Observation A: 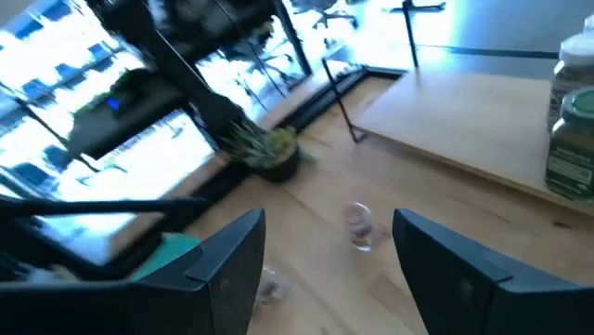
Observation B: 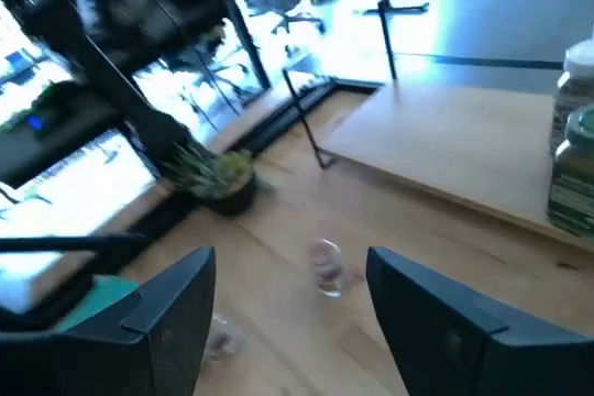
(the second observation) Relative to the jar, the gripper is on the left.
